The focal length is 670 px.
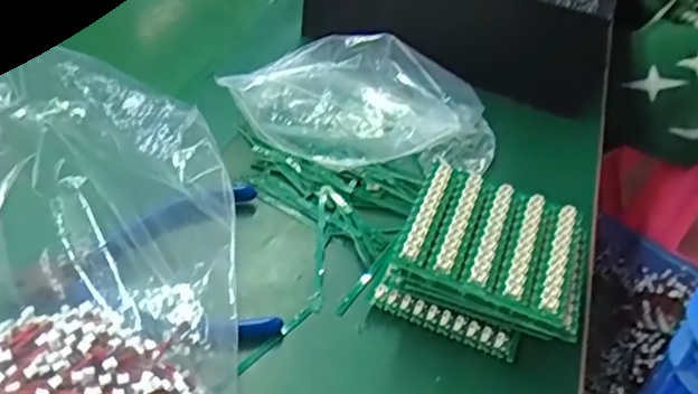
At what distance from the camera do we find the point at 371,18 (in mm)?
545

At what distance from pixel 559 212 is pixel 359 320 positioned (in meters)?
0.126

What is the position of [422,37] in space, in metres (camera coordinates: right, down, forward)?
(0.059, -0.128, 0.540)

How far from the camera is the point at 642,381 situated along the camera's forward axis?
75.8 centimetres

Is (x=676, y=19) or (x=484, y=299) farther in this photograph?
(x=676, y=19)

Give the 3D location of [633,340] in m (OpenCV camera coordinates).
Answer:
(0.333, 0.168, 0.788)

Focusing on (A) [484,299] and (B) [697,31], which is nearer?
(A) [484,299]

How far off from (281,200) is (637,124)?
75.6cm

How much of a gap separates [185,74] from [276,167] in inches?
4.81

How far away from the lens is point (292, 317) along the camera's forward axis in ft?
1.194

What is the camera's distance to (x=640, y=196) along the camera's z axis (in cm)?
125.5

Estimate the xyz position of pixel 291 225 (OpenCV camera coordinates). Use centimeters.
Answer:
(-3.5, 1.7, 41.0)

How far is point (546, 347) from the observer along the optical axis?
35.3 centimetres

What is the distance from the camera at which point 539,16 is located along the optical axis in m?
0.485

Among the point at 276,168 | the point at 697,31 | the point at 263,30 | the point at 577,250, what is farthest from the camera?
the point at 697,31

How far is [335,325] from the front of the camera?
0.366 metres

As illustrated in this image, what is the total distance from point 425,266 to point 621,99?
756 millimetres

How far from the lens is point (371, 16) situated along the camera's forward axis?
1.784 feet

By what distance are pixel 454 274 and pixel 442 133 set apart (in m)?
0.116

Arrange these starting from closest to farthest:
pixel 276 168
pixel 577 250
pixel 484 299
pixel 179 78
pixel 484 299, pixel 577 250, pixel 276 168, pixel 179 78

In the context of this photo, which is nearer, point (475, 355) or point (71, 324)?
point (71, 324)

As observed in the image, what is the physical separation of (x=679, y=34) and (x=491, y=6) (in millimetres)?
635

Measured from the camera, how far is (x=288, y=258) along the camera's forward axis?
39.2 centimetres
